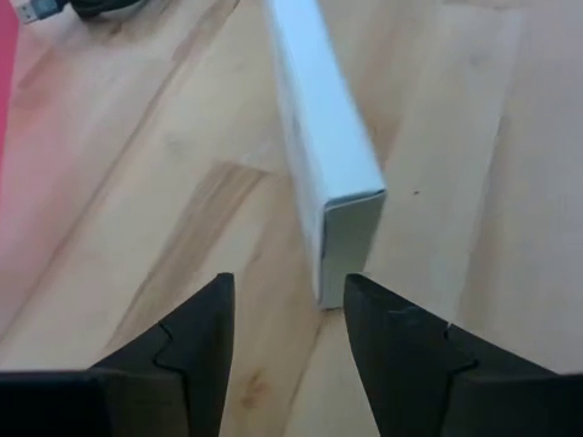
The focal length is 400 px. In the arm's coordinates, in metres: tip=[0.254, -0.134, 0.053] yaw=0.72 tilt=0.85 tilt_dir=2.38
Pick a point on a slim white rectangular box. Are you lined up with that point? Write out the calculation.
Slim white rectangular box: pixel (322, 158)
Going straight down, the gripper lands at: (295, 339)
Gap right in the image ≈ 0.009 m
Gap up in the image ≈ 0.025 m
Image right, in the arm's axes = (cos(yaw), sin(yaw)) = (cos(0.72), sin(0.72)) = (0.752, 0.659)
Image up, in the arm's axes = (-sin(yaw), cos(yaw)) = (-0.659, 0.752)
Move = gap right × image right + gap up × image up = 0.009 × (0.752, 0.659) + 0.025 × (-0.659, 0.752) = (-0.010, 0.025) m
Goal = tip + move = (0.254, -0.134) + (-0.010, 0.025) = (0.244, -0.109) m
Length of the move = √((-0.010)² + 0.025²) = 0.027 m
Lined up (within 0.02 m)? 0.027 ≥ 0.02, so no
